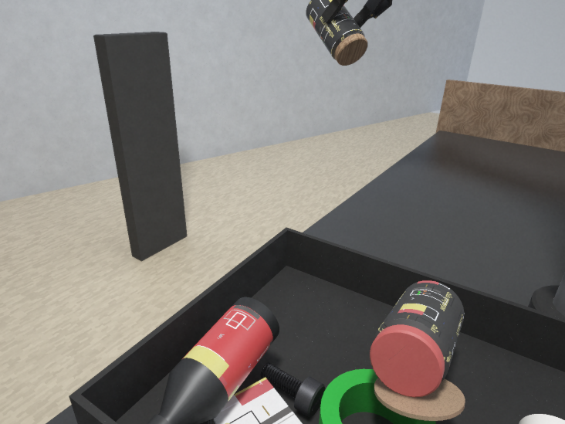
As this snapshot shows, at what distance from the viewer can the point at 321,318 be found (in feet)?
1.949

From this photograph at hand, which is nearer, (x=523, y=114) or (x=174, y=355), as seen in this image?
(x=174, y=355)

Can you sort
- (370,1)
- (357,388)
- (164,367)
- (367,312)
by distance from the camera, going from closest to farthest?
(357,388), (164,367), (367,312), (370,1)

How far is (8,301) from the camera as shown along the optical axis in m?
1.547

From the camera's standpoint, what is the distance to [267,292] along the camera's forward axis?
0.645 m

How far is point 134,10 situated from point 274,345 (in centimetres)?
242.4

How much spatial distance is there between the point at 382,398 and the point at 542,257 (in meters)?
0.542

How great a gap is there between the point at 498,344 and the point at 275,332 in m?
0.317

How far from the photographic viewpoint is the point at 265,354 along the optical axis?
530 millimetres

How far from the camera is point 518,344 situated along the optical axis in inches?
21.20

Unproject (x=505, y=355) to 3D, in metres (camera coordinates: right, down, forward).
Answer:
(0.296, 0.191, 0.541)

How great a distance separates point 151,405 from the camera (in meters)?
0.459

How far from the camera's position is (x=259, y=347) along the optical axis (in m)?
0.443

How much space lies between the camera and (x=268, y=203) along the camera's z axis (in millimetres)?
2368

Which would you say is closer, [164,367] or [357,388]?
[357,388]

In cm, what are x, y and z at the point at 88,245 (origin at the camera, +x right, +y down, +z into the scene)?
(-93.6, 16.1, 191.9)

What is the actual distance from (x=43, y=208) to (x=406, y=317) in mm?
2355
